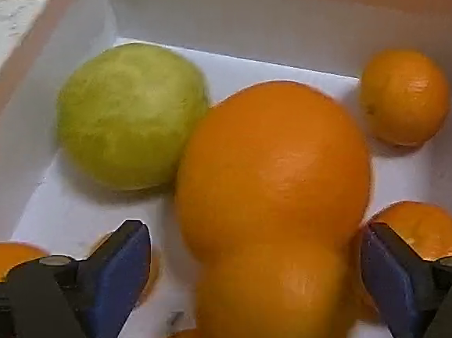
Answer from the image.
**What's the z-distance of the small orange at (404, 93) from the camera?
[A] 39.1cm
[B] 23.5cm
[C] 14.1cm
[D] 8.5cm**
[B] 23.5cm

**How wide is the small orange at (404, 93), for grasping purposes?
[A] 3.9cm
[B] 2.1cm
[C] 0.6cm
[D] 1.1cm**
[A] 3.9cm

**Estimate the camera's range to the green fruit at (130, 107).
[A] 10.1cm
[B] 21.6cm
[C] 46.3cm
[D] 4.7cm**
[B] 21.6cm

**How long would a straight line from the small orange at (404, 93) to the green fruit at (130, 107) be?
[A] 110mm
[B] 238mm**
[A] 110mm

